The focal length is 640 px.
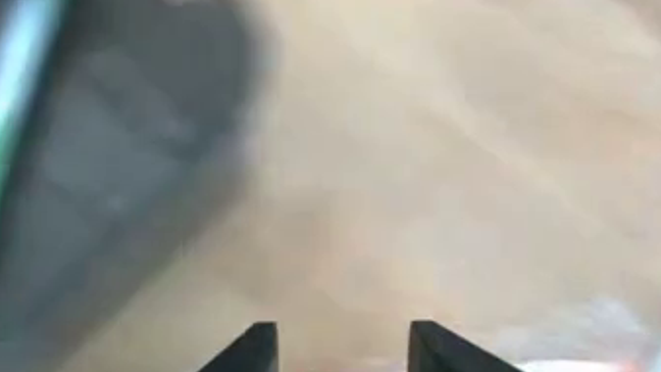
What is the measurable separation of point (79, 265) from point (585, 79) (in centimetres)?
18.9

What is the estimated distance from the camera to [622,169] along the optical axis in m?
0.23

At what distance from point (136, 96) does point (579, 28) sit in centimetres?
16.2

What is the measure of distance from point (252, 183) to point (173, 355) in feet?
0.21

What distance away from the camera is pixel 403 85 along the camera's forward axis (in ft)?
0.76

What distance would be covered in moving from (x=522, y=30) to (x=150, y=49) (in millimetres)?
135

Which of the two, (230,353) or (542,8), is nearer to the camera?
(230,353)

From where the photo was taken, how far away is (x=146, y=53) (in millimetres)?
230

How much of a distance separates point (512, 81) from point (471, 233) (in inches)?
2.28

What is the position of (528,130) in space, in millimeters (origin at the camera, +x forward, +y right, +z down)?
(230, 69, -19)

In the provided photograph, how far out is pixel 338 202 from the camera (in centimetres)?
22.1

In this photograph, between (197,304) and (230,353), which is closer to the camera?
(230,353)

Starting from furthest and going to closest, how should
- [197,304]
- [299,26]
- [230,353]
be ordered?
[299,26]
[197,304]
[230,353]

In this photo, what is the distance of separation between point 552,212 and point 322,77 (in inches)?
3.66

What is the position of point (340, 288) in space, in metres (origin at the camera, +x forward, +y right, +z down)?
(0.214, 0.003, 0.035)

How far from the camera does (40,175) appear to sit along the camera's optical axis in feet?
0.71

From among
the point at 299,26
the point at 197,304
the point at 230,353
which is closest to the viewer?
the point at 230,353

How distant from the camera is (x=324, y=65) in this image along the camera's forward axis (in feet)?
0.77

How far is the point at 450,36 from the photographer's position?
238 mm

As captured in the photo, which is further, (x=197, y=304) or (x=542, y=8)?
(x=542, y=8)

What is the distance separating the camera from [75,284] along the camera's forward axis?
20.7 centimetres

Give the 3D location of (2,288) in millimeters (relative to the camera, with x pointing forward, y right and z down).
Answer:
(205, -112, 35)

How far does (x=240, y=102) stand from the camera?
228 millimetres
